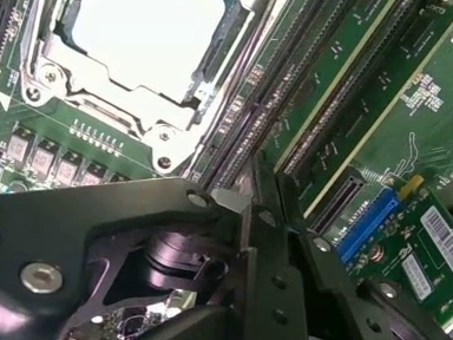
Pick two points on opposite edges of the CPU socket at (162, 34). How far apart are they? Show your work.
True size ~ 7.9 cm
Edge pixels: (34, 0), (254, 59)
Size in the image = sqrt((254 - 34)**2 + (59 - 0)**2) = 228 px
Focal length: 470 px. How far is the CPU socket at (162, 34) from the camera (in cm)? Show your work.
Depth = focal length * true size / size in the image = 470 * 7.9 / 228 = 16.3 cm
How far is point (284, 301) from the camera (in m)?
0.092
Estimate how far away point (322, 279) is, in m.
0.114
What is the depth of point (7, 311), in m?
0.066
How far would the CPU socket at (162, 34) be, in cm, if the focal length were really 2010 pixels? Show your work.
Depth = focal length * true size / size in the image = 2010 * 7.9 / 228 = 69.6 cm
